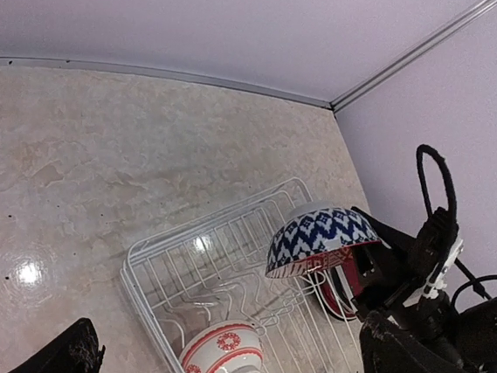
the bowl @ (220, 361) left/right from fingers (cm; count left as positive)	+0.5
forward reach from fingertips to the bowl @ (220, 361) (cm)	12.0
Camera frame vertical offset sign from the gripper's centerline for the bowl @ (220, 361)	down
